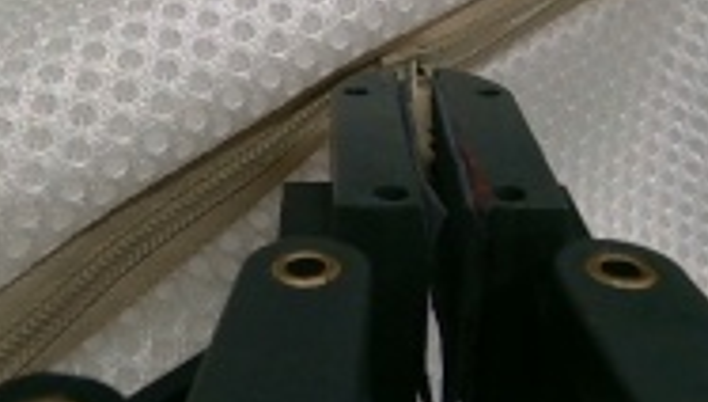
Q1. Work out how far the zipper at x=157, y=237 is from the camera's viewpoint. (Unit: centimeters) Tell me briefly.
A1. 10.4 centimetres.

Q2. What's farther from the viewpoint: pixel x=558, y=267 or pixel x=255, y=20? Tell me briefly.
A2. Pixel x=255, y=20 lies farther out.

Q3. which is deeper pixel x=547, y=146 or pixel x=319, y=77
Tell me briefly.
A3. The farther one is pixel x=547, y=146.

